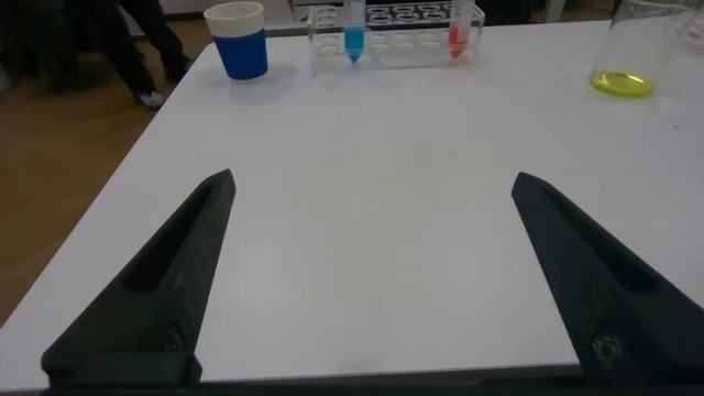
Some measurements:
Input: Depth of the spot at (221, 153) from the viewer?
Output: 38.5 centimeters
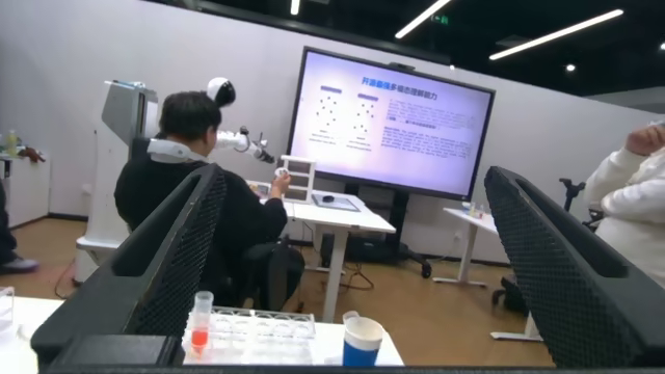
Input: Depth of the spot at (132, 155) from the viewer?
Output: 206.5 centimeters
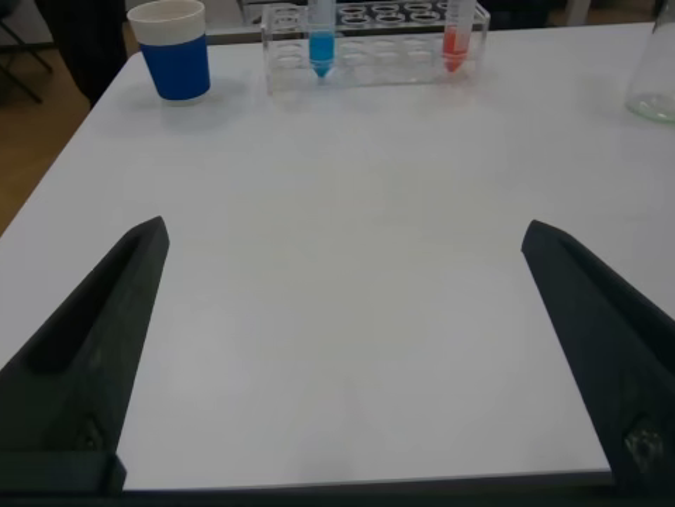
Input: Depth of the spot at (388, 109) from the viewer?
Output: 47.9 centimeters
